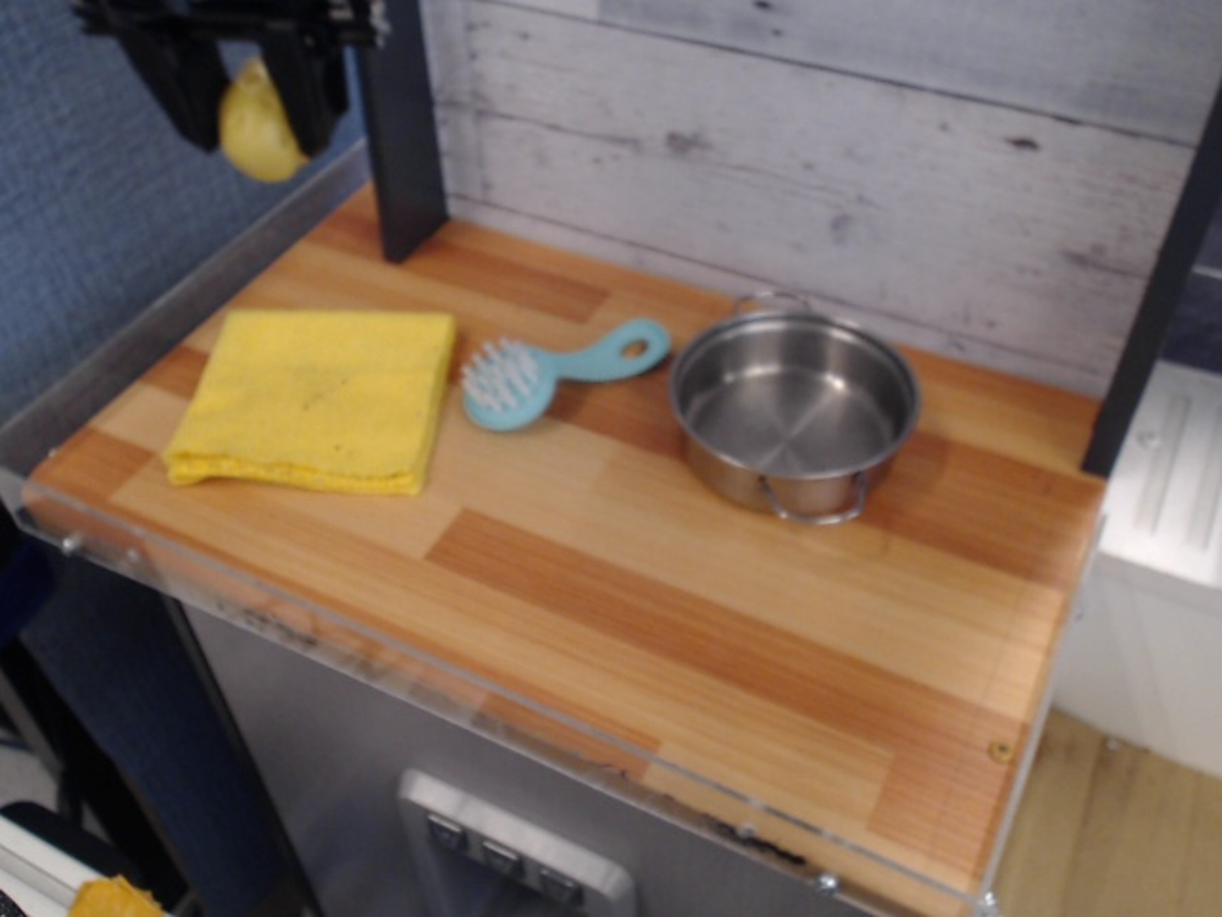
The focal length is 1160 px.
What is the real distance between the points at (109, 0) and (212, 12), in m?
0.037
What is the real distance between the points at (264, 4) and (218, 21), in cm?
1.6
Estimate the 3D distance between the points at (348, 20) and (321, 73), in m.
0.019
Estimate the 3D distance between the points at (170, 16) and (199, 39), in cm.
1.0
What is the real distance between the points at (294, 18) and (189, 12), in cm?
3.9
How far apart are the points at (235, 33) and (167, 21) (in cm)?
2.2
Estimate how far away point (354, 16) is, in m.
0.349
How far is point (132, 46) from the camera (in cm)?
36.1
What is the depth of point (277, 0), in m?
0.357
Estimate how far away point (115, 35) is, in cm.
37.1
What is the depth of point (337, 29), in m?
0.352
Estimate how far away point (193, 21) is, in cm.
36.1
